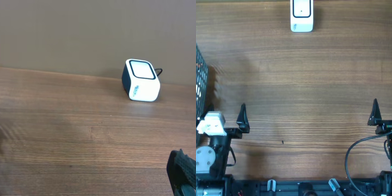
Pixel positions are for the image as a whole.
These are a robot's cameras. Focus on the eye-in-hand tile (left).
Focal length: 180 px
**Question:** So is the scanner located at (142, 81) further from the camera than 30 centimetres, would you say? Answer yes or no.
**Answer:** yes

**Question:** Tell me how far it is between the point at (157, 50) and the scanner located at (142, 81). Measure in centimetres.
**Answer:** approx 19.4 centimetres

**Question:** When you look at this photo, can you tell me which of the two, the point at (157, 50) or the point at (66, 14), is positioned farther away from the camera that took it?
**Answer:** It would be the point at (157, 50).

**Question:** Straight-line distance, the point at (97, 181) to the point at (112, 30) in centimetres?
**Answer:** That's roughly 46.7 centimetres.

**Question:** Along the viewing direction, how far away is the point at (93, 142) in centimetres?
**Answer:** Its depth is about 34.9 centimetres.

**Question:** What is the distance between the camera and the point at (112, 30) in centimetres?
**Answer:** 58.2 centimetres.

**Question:** Find the depth of the point at (24, 15). Measure in centimetres.
**Answer:** 51.4 centimetres.

